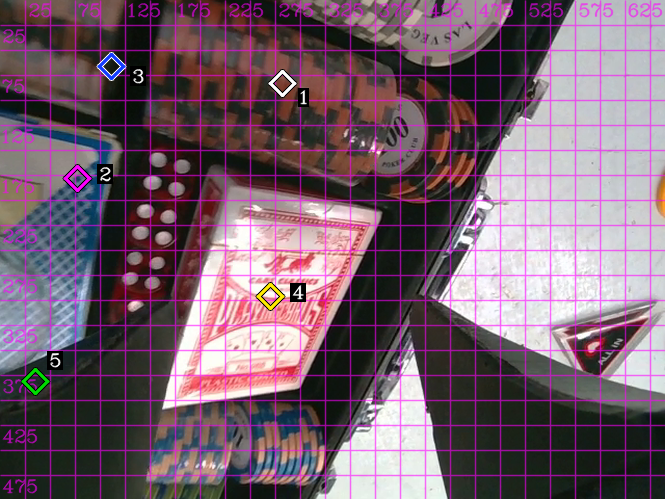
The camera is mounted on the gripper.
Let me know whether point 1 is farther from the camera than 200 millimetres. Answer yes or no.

no

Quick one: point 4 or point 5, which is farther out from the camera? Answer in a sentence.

Point 4 is the more distant one.

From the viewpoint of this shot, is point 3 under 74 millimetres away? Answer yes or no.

no

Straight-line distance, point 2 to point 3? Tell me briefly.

About 42 millimetres apart.

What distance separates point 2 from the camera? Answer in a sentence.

I'd say 129 millimetres.

